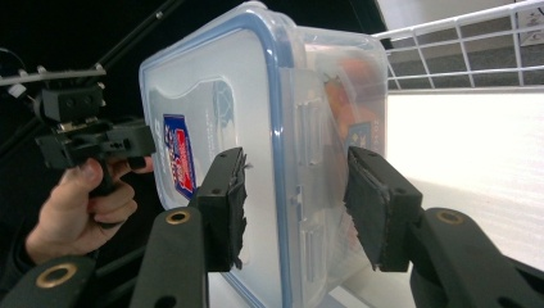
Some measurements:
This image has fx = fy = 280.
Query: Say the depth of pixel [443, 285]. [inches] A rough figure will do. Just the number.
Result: 2
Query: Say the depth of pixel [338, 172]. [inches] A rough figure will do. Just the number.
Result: 4
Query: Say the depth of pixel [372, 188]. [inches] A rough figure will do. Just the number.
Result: 3
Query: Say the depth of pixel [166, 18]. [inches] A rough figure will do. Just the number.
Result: 46
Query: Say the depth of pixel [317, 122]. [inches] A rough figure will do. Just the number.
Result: 4
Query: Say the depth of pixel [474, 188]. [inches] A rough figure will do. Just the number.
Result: 13
